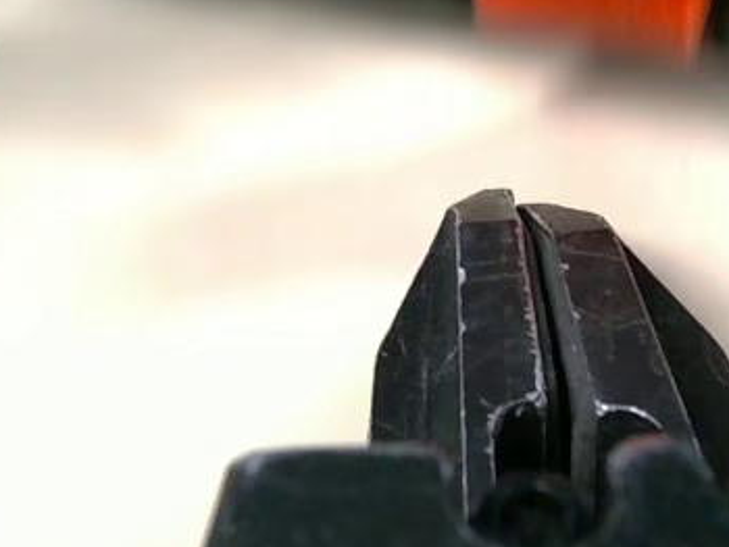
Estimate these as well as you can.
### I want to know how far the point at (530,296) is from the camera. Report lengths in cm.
7.2 cm

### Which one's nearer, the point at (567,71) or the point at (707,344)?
the point at (707,344)

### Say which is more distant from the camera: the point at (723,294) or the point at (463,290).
the point at (723,294)

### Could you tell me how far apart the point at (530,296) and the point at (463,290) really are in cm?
0.6 cm

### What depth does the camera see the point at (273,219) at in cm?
12.2 cm

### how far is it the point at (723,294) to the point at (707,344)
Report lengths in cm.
3.8 cm

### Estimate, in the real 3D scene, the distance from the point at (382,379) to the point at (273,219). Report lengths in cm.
5.7 cm

